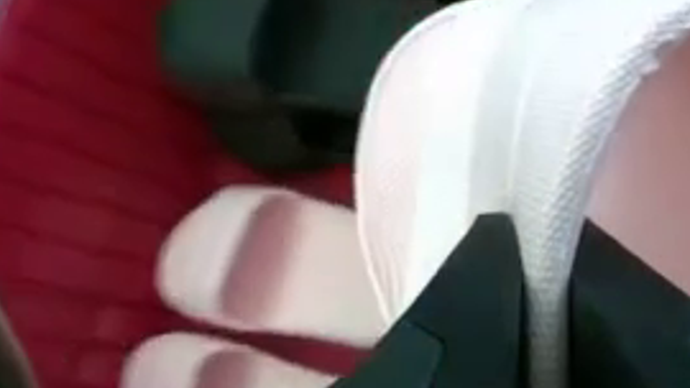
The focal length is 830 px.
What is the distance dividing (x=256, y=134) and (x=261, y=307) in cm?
12.3

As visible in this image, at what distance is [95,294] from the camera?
628 millimetres

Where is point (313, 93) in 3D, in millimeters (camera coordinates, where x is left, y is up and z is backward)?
(19, 64, -528)

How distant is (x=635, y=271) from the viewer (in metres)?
0.08

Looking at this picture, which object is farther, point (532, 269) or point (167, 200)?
point (167, 200)

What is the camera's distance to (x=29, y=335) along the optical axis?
0.60 metres

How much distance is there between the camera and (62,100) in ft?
1.99

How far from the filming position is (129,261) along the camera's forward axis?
644 millimetres

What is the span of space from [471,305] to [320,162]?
51.7cm

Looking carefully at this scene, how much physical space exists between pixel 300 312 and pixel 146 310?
0.14 meters

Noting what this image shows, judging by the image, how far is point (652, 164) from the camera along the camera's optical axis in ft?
0.42

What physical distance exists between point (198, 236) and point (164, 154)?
8.0cm

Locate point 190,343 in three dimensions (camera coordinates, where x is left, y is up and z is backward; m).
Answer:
(0.103, -0.101, -0.601)

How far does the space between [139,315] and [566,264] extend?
1.949 feet

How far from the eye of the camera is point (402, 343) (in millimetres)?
71

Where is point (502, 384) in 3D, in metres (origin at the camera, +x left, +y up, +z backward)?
(-0.012, -0.014, -0.063)

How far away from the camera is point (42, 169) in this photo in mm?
598

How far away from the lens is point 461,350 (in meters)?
0.07

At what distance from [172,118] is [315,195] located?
0.442 ft
